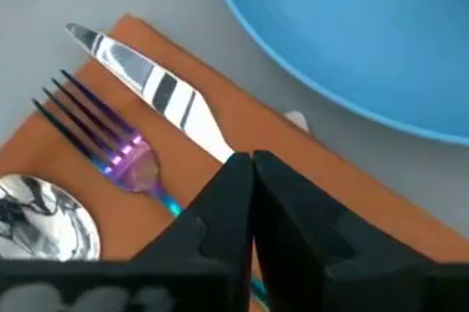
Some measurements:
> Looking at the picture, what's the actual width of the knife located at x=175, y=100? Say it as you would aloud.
Two centimetres.
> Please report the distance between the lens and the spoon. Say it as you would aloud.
Twenty-one centimetres.
